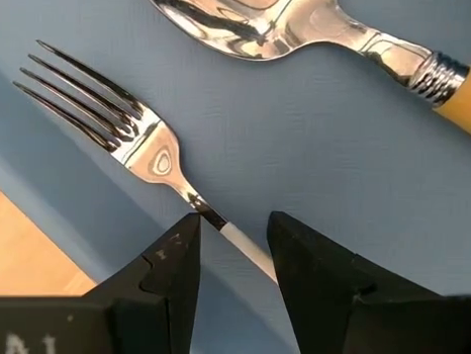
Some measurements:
Operator: Which way, left or right, would the spoon at (x=305, y=30) travel in the picture if someone kicked it straight away from the fork at (x=146, y=155)?
Robot: right
Operator: If the robot clears objects from left to right in the image, which does it pick first, the fork at (x=146, y=155) or the spoon at (x=305, y=30)?
Robot: the fork
